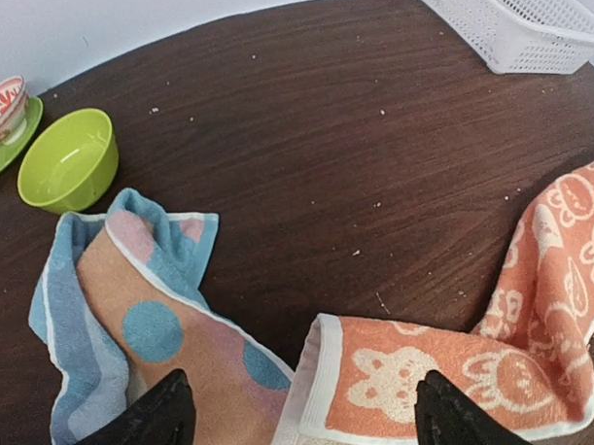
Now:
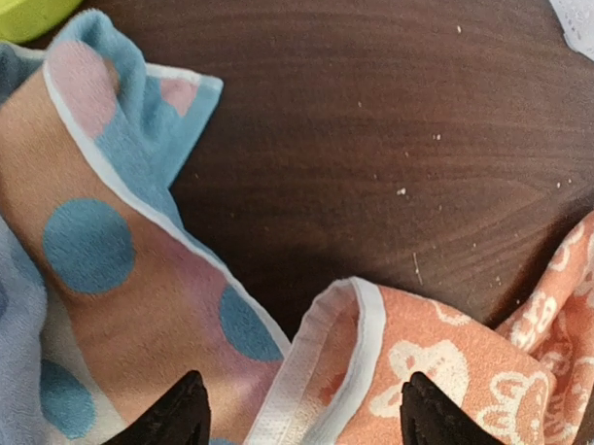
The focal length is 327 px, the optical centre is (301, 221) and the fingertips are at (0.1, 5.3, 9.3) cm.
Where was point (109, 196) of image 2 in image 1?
[161, 297]
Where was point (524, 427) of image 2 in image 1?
[511, 391]
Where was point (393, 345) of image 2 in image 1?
[355, 351]
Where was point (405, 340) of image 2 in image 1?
[367, 348]
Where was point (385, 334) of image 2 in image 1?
[344, 344]
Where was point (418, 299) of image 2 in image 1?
[375, 321]
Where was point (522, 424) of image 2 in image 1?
[508, 388]
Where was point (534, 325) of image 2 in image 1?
[501, 317]
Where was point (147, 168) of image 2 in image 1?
[181, 277]
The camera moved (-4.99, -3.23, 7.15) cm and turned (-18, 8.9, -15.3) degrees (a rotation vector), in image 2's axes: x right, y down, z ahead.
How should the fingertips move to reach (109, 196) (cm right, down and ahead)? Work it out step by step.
In image 1: (161, 297)
Lens distortion: too large to triangulate
Depth by eye ≈ 12.3 cm
Right of the camera ≈ -8.2 cm
Down from the camera ≈ -1.1 cm
From the fingertips = (right, down, depth) - fingertips = (-8.2, -1.1, 12.3) - (0.1, 5.3, 9.3) = (-8.3, -6.4, 3.0) cm
Between the fingers? no
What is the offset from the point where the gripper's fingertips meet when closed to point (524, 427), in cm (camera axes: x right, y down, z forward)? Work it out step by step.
In image 1: (511, 391)
Lens distortion: too large to triangulate
Depth by eye ≈ 13.4 cm
Right of the camera ≈ 13.0 cm
Down from the camera ≈ 12.0 cm
From the fingertips = (right, down, depth) - fingertips = (13.0, 12.0, 13.4) - (0.1, 5.3, 9.3) = (12.9, 6.7, 4.1) cm
Between the fingers? no
